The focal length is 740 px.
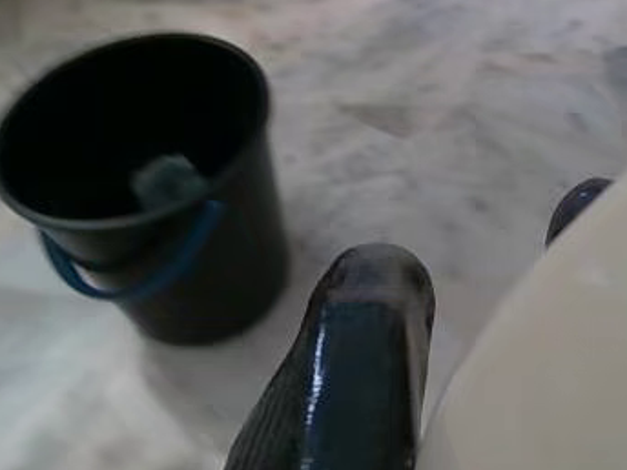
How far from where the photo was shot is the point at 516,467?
0.080m

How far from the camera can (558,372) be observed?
8.1 cm

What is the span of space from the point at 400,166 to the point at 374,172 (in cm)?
3.8

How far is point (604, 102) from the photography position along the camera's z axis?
1.099 metres

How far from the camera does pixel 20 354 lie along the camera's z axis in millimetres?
984

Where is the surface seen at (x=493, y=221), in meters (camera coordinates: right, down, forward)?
(0.245, -0.019, 0.986)

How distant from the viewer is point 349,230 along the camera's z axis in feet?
3.350

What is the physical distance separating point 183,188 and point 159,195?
1.26 inches

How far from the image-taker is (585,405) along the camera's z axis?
7.8 centimetres

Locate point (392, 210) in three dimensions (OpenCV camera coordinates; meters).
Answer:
(0.112, -0.034, 1.029)

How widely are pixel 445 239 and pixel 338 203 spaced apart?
0.555 feet

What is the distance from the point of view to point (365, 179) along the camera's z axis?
1.077m

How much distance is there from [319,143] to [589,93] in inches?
16.91

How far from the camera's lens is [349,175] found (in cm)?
108.8

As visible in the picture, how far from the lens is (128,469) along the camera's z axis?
86.4 cm

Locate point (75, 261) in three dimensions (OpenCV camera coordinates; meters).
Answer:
(-0.249, 0.029, 0.818)
